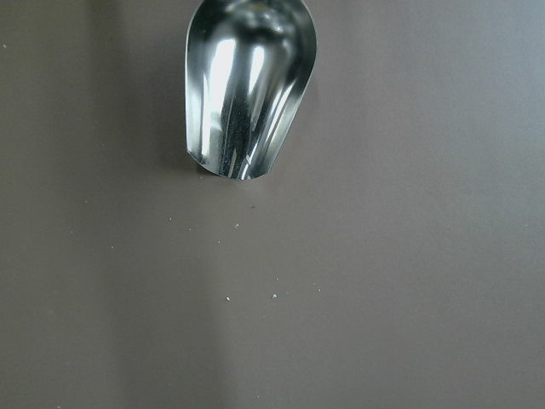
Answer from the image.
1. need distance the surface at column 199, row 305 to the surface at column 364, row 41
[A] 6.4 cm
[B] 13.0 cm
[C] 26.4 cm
C
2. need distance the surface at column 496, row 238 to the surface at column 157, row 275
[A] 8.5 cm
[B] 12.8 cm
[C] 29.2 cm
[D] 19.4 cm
C
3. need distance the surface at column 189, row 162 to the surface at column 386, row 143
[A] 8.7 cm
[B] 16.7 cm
B
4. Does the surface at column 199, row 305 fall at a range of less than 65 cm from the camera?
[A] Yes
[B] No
A
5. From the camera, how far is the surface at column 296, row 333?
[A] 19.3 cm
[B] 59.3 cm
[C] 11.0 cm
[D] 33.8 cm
D
